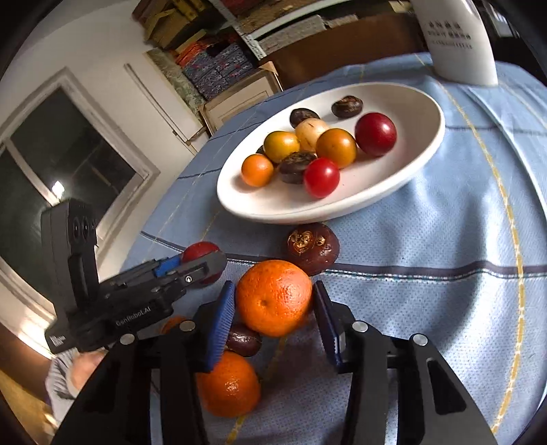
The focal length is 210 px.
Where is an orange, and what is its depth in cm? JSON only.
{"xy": [274, 291], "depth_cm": 10.8}
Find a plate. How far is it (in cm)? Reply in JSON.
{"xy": [416, 116], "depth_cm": 15.5}
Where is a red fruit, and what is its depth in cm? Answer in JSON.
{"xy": [375, 128], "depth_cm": 14.2}
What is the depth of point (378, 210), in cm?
14.4
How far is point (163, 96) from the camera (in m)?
1.082
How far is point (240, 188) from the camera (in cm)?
23.1
